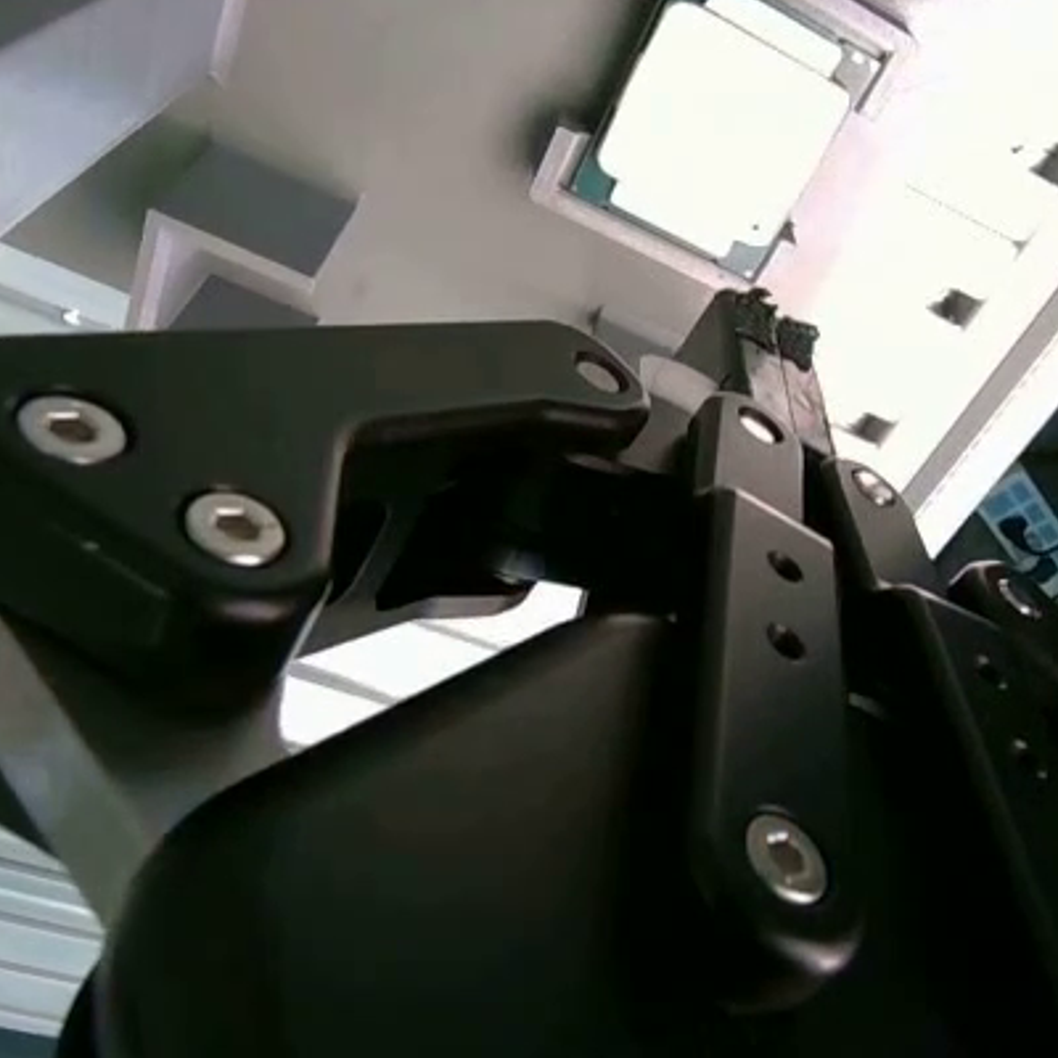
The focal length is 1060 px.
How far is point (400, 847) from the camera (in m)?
0.065
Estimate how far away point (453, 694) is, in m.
0.079
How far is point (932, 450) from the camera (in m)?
0.291
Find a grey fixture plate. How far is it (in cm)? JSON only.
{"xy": [384, 59], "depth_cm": 21.9}
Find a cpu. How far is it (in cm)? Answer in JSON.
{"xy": [726, 117], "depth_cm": 21.2}
